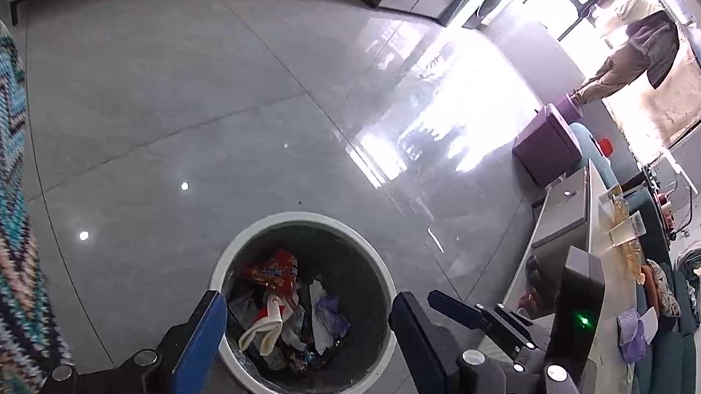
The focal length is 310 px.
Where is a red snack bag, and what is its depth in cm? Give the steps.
Pixel: (277, 274)
Opposite edges: (266, 286), (283, 250)
Size in pixels = √((283 − 266)² + (286 − 250)²) = 40 px
Actual size ≈ 5.8 cm
Depth = focal length × actual size ÷ size in pixels = 310 × 5.8 ÷ 40 = 45.0 cm
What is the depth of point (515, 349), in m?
0.183
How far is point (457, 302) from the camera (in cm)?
23.7
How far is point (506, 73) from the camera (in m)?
2.269
